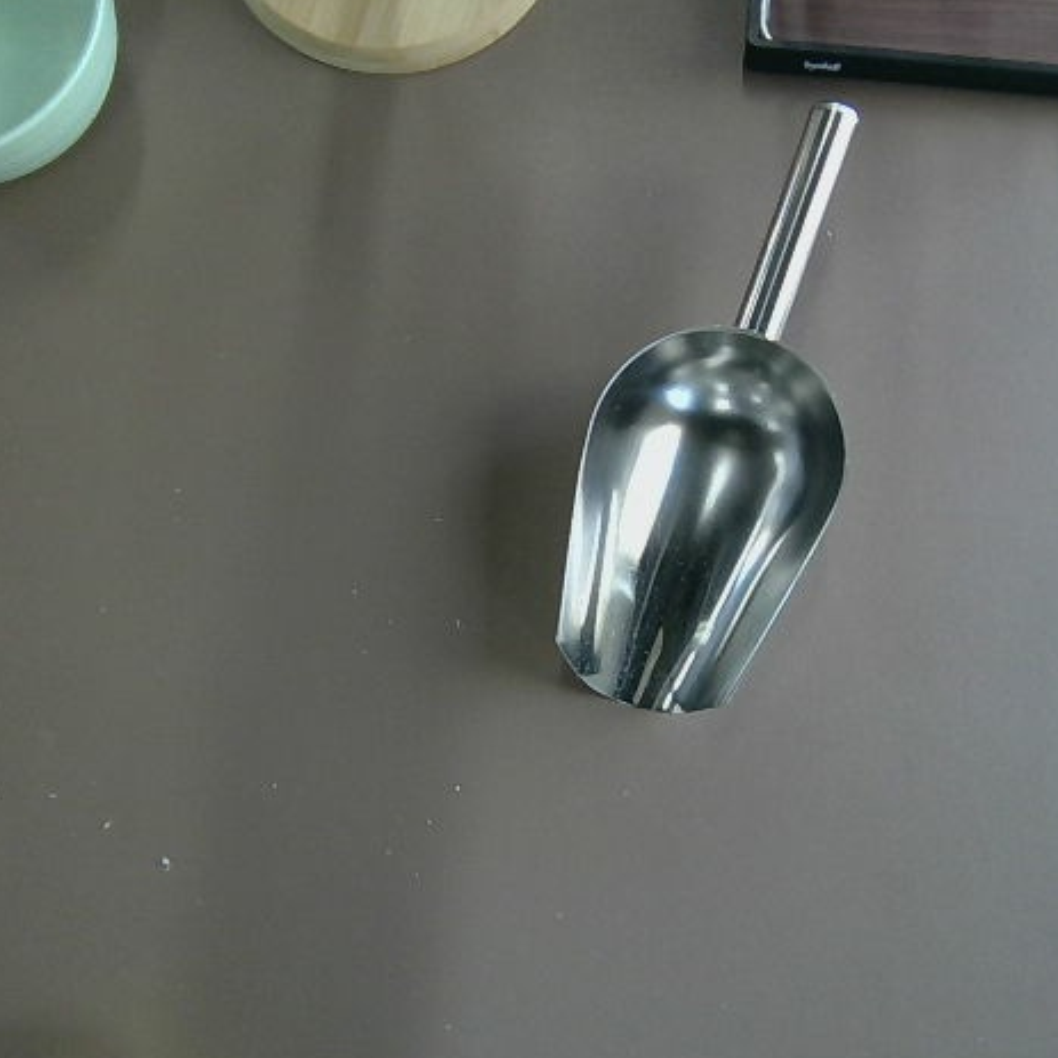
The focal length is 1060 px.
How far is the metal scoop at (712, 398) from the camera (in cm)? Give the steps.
Physical span: about 8.7 cm
Opposite edges: (615, 376), (842, 429)
Apparent span = sqrt((842 - 615)^2 + (429 - 376)^2) = 233 px
Distance = focal length * physical span / apparent span = 1060 * 8.7 / 233 = 39.6 cm
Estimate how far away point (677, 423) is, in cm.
41.0
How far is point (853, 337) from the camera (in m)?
0.44
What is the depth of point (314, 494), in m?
0.43
